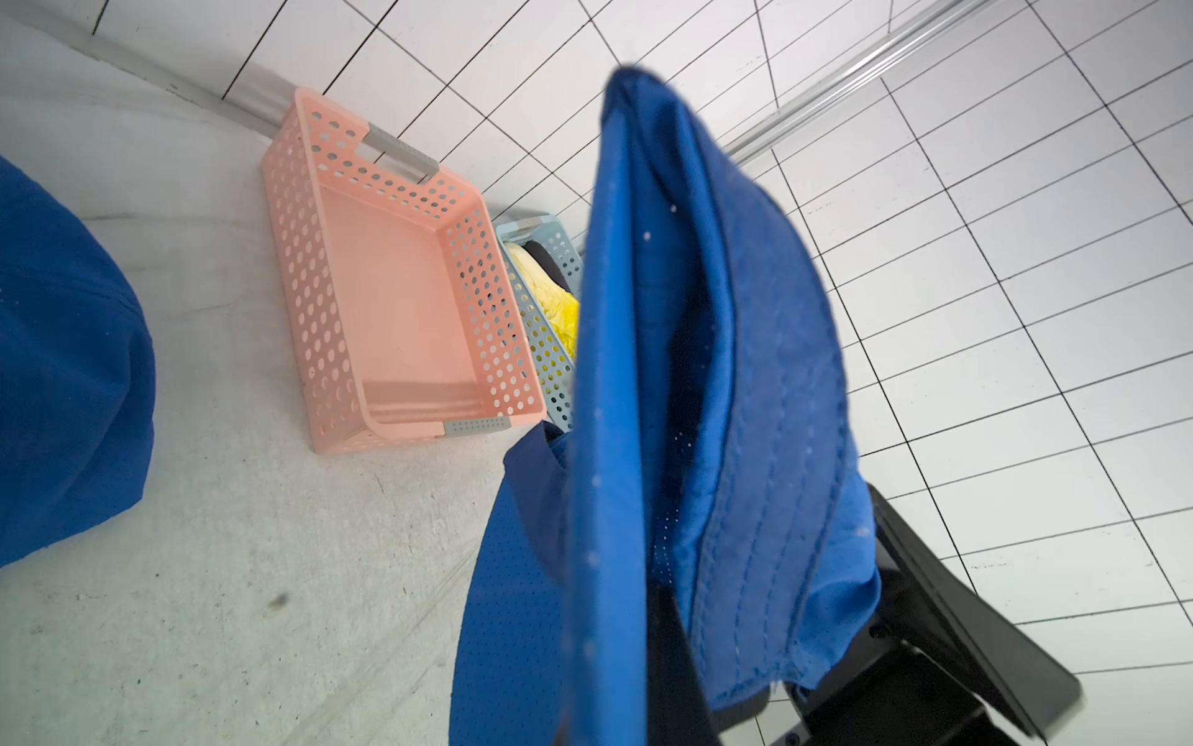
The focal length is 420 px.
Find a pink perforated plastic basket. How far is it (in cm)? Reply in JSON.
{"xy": [386, 290], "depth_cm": 44.8}
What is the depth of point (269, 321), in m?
0.34
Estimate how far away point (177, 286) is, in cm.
29.6
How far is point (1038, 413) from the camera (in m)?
0.49
